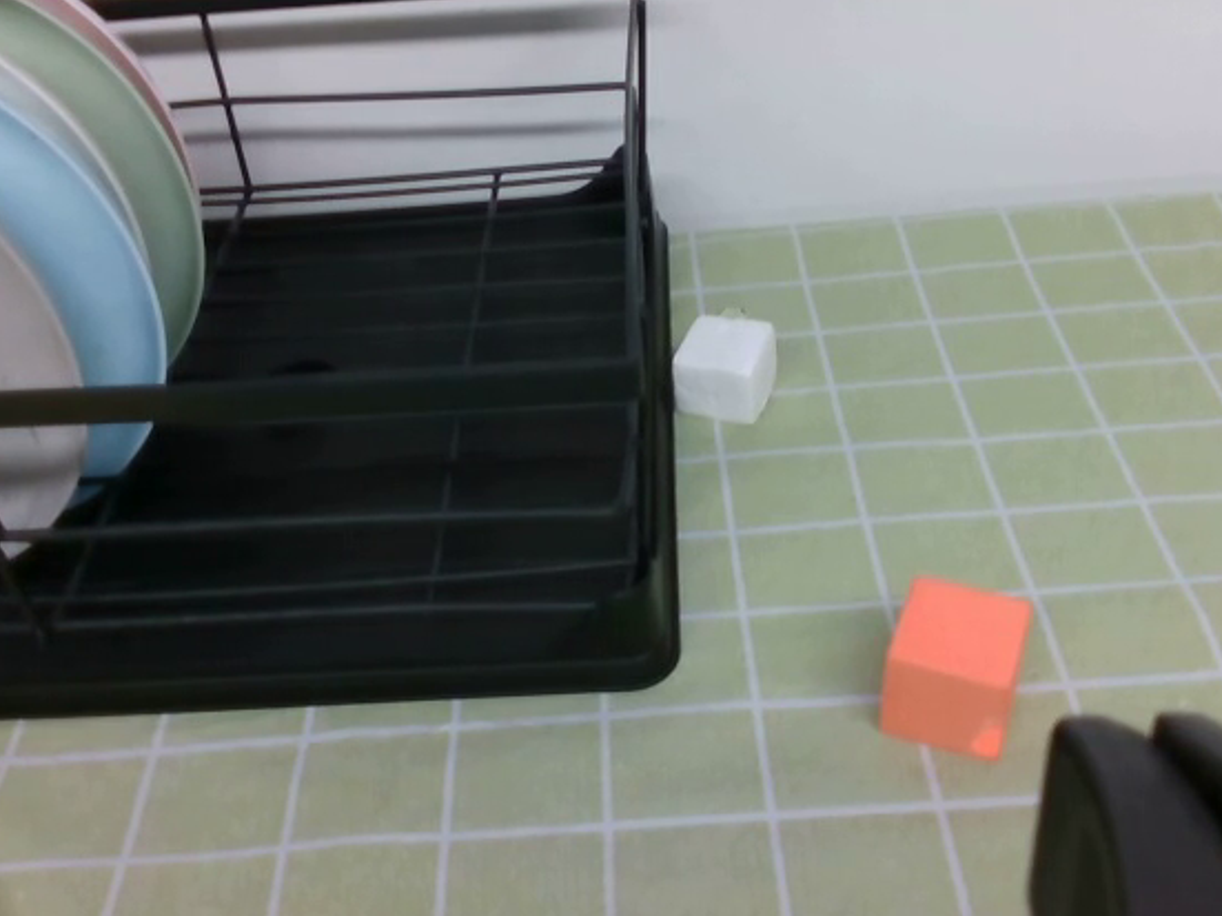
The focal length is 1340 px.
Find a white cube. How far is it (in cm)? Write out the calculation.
Location: (724, 367)
Edge pixels: (724, 316), (724, 422)
Size in the image = 422 − 316 = 106 px
Actual size ≈ 4.7 cm
Depth = focal length × actual size ÷ size in the image = 1340 × 4.7 ÷ 106 = 59.4 cm
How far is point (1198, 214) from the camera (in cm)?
68.2
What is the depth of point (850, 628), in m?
0.480
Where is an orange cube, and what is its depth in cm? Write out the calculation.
Location: (956, 664)
Edge pixels: (935, 746), (970, 588)
Size in the image = √((970 − 935)² + (746 − 588)²) = 162 px
Actual size ≈ 5.2 cm
Depth = focal length × actual size ÷ size in the image = 1340 × 5.2 ÷ 162 = 43.0 cm
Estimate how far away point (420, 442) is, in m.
0.566
